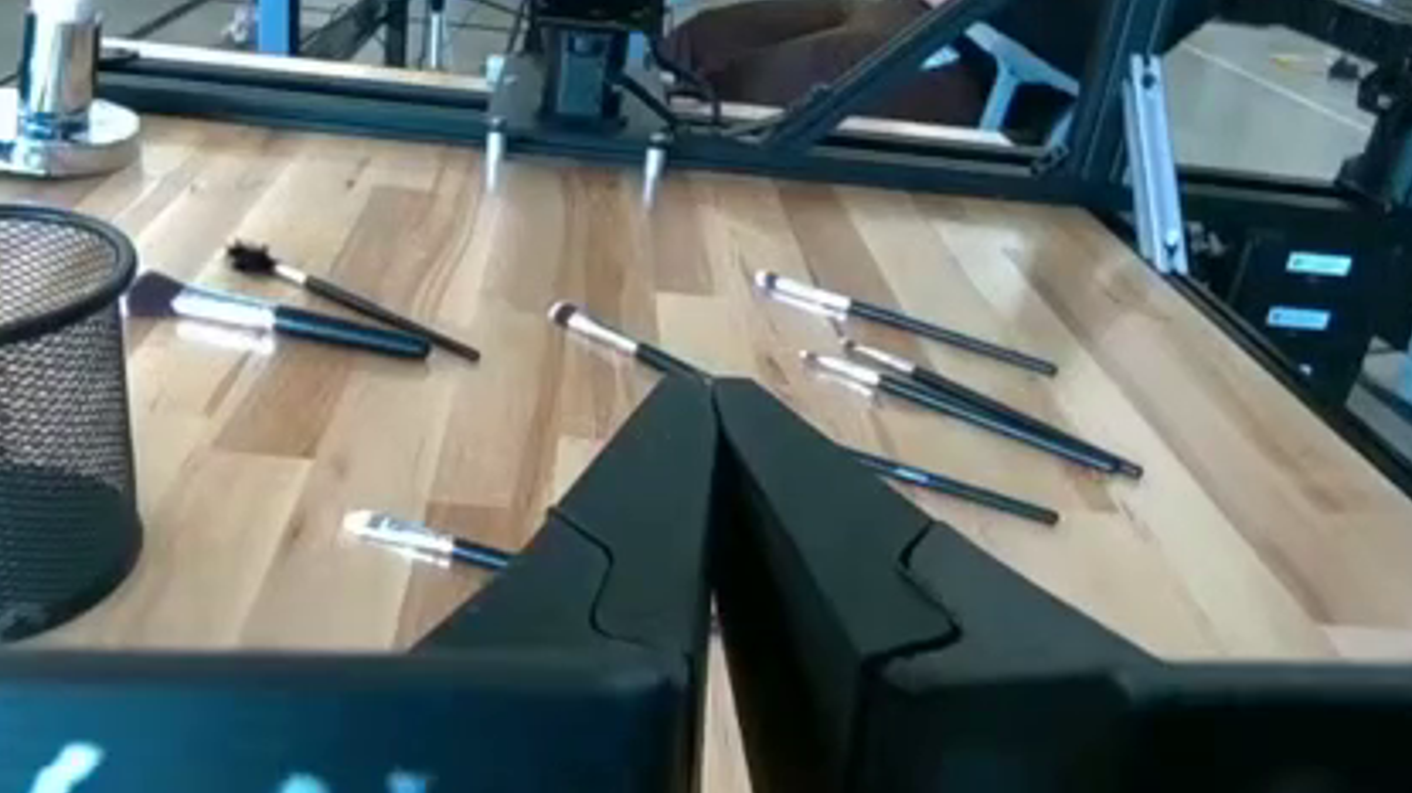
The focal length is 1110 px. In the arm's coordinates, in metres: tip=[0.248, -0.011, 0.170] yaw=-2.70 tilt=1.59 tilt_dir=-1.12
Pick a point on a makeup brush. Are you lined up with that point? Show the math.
Makeup brush: at (158, 297)
Spot straight below the gripper: below the picture
Gap right in the picture ≈ -0.208 m
Gap up in the picture ≈ 0.365 m
Picture right, in the arm's axes = (cos(yaw), sin(yaw)) = (cos(-2.70), sin(-2.70)) = (-0.904, -0.427)
Picture up, in the arm's axes = (-sin(yaw), cos(yaw)) = (0.427, -0.904)
Move = gap right * picture right + gap up * picture up = -0.208 * (-0.904, -0.427) + 0.365 * (0.427, -0.904) = (0.344, -0.241) m
New position = tip + move = (0.248, -0.011) + (0.344, -0.241) = (0.592, -0.252) m
Distance to move = sqrt(0.344^2 + (-0.241)^2) = 0.420 m
Lined up (within 0.02 m)? 0.420 >= 0.02, so no
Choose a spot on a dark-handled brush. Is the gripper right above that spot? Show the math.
Dark-handled brush: at (1012, 423)
Spot straight below the gripper: below the picture
Gap right in the picture ≈ 0.173 m
Gap up in the picture ≈ 0.329 m
Picture right, in the arm's axes = (cos(yaw), sin(yaw)) = (cos(-2.70), sin(-2.70)) = (-0.904, -0.427)
Picture up, in the arm's axes = (-sin(yaw), cos(yaw)) = (0.427, -0.904)
Move = gap right * picture right + gap up * picture up = 0.173 * (-0.904, -0.427) + 0.329 * (0.427, -0.904) = (-0.016, -0.371) m
New position = tip + move = (0.248, -0.011) + (-0.016, -0.371) = (0.232, -0.382) m
Distance to move = sqrt((-0.016)^2 + (-0.371)^2) = 0.371 m
Lined up (within 0.02 m)? 0.371 >= 0.02, so no
